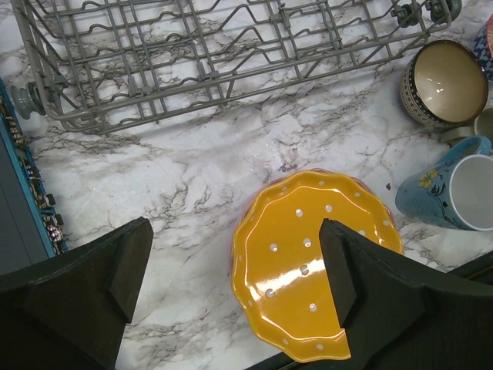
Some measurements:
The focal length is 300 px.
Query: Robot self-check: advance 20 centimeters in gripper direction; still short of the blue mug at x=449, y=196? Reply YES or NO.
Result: NO
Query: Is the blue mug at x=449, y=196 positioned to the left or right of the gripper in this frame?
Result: Right
